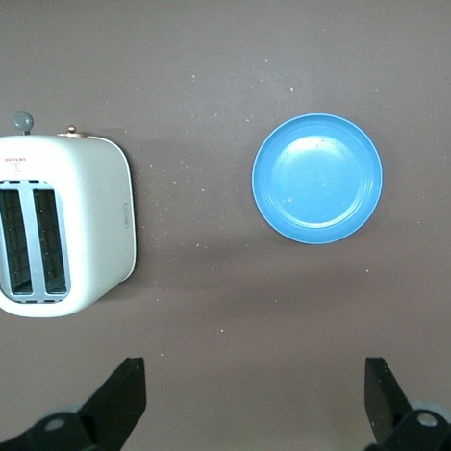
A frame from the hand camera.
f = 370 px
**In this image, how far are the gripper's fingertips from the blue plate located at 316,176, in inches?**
17.6 inches

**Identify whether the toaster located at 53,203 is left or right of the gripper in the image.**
left

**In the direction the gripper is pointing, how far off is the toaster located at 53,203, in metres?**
0.306 metres

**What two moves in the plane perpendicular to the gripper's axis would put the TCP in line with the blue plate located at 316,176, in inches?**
2.6 inches right and 3.9 inches up

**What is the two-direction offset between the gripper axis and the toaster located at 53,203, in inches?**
10.8 inches left and 2.4 inches up

